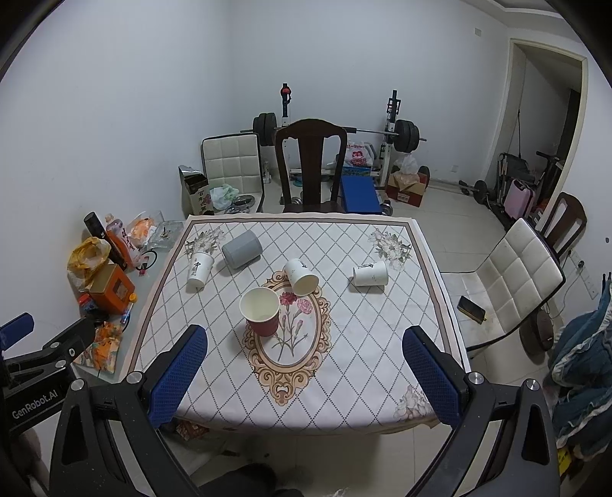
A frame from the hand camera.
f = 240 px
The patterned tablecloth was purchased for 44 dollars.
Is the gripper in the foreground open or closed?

It is open.

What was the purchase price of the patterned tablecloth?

44 dollars

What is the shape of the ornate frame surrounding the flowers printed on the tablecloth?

The ornate frame is oval in shape.

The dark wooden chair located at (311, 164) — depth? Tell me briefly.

Depth: 134 cm.

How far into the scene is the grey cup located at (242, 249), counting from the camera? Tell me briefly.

Around 67 cm.

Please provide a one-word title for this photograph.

Cups

